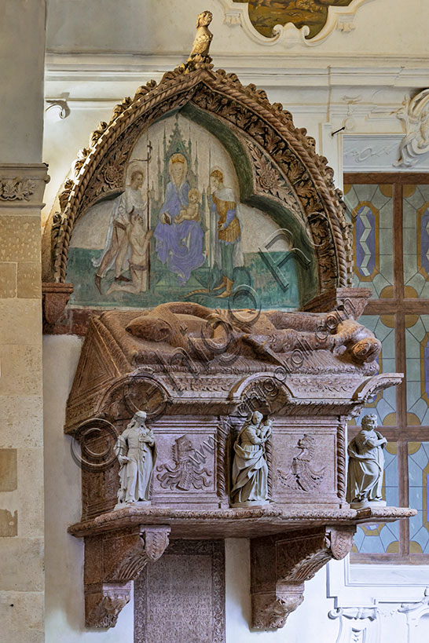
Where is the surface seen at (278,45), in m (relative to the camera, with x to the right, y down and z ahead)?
(0.45, -1.94, 12.50)

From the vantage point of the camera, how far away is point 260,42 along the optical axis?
12.4 m

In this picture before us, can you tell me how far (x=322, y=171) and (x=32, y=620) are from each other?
359cm

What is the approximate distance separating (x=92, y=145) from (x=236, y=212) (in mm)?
1213

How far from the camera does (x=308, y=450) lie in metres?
10.6

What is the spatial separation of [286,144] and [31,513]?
10.2 feet

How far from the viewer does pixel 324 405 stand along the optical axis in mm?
10466

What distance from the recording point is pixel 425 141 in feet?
41.8

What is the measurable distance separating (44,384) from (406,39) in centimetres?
375

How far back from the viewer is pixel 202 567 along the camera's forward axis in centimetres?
1142

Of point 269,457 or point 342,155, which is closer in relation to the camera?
point 269,457

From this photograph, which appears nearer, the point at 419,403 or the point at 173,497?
the point at 173,497

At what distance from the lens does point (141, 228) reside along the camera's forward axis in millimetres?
11537

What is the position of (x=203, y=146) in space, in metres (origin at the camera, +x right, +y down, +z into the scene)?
(-0.08, -1.16, 11.71)

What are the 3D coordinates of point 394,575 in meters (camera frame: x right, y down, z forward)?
(1.24, 1.75, 12.21)

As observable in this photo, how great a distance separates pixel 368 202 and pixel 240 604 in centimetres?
328

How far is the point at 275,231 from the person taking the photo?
11.9 meters

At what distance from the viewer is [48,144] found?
38.7ft

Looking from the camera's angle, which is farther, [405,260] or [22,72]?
[405,260]

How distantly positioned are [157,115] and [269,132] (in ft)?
2.42

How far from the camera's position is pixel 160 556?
10271mm
